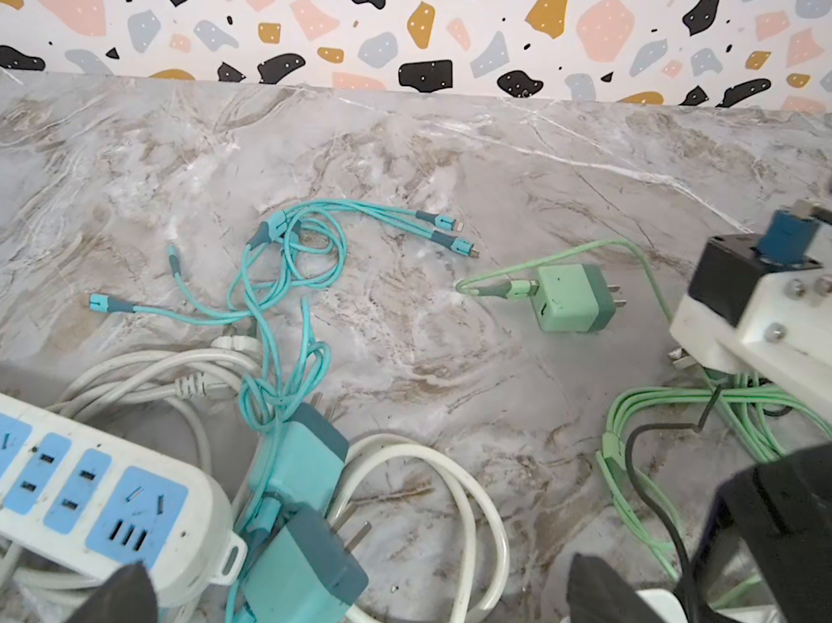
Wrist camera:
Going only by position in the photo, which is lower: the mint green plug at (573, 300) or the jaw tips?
the jaw tips

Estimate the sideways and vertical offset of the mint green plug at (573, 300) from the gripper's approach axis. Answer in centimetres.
right 14.1, then down 8.2

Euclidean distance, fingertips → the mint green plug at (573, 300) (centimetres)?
30.1

